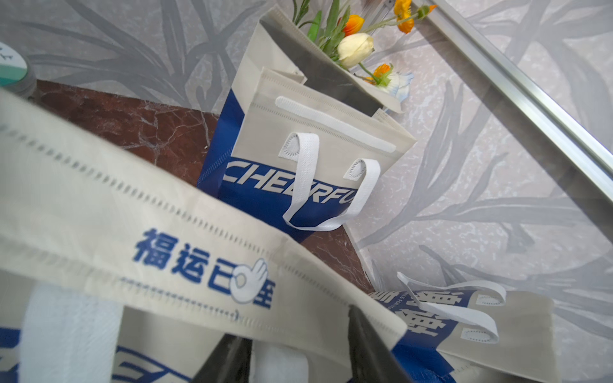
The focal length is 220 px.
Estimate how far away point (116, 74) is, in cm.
39.6
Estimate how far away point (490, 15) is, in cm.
36.0
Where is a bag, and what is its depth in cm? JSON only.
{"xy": [307, 140], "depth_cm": 20.4}
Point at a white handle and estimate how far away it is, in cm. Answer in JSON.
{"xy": [471, 317], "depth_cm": 22.7}
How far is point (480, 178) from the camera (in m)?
0.383
